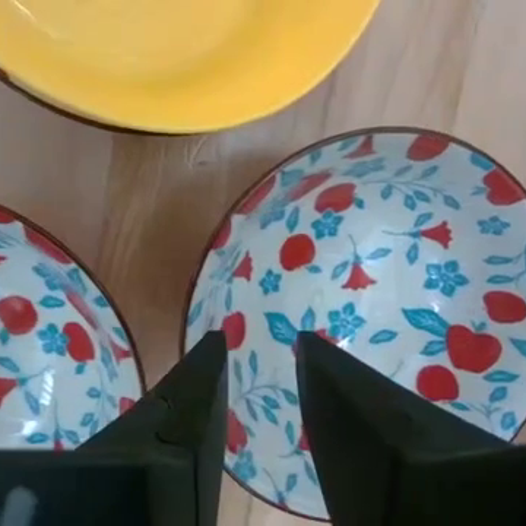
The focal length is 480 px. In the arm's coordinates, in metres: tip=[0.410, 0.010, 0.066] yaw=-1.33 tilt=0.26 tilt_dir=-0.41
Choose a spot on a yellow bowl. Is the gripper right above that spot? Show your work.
Yellow bowl: at (108, 63)
Where the gripper would land: (226, 301)
Error right in the image ≈ -0.037 m
Error up in the image ≈ 0.079 m
Image right, in the arm's axes = (cos(yaw), sin(yaw)) = (cos(-1.33), sin(-1.33)) = (0.238, -0.971)
Image up, in the arm's axes = (-sin(yaw), cos(yaw)) = (0.971, 0.238)
Move = error right · image right + error up · image up = -0.037 · (0.238, -0.971) + 0.079 · (0.971, 0.238) = (0.068, 0.055) m
Goal = tip + move = (0.410, 0.010) + (0.068, 0.055) = (0.478, 0.065) m
Length of the move = √(0.068² + 0.055²) = 0.087 m
Lined up (within 0.02 m)? 0.087 ≥ 0.02, so no
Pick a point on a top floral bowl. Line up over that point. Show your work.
Top floral bowl: at (382, 250)
Where the gripper would land: (226, 301)
Error right in the image ≈ 0.062 m
Error up in the image ≈ 0.015 m
Image right, in the arm's axes = (cos(yaw), sin(yaw)) = (cos(-1.33), sin(-1.33)) = (0.238, -0.971)
Image up, in the arm's axes = (-sin(yaw), cos(yaw)) = (0.971, 0.238)
Move = error right · image right + error up · image up = 0.062 · (0.238, -0.971) + 0.015 · (0.971, 0.238) = (0.029, -0.057) m
Goal = tip + move = (0.410, 0.010) + (0.029, -0.057) = (0.439, -0.047) m
Length of the move = √(0.029² + (-0.057)²) = 0.064 m
Lined up already (within 0.02 m)? 0.064 ≥ 0.02, so no
